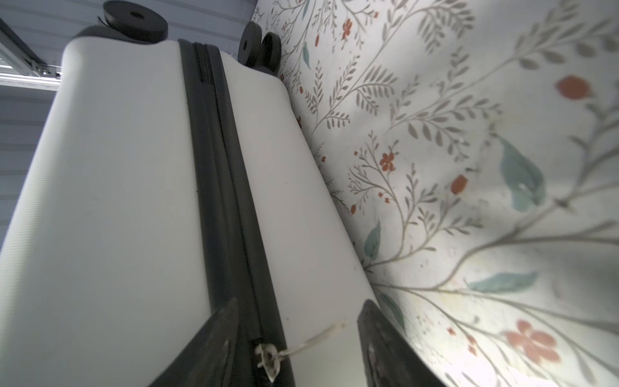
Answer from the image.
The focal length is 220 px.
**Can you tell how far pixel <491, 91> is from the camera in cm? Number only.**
9.9

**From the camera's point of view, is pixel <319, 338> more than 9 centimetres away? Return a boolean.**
True

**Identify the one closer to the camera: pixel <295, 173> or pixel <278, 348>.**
pixel <278, 348>

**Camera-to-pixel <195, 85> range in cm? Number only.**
18.9

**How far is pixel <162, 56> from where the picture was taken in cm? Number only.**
19.9

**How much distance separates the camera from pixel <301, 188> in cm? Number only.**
18.1

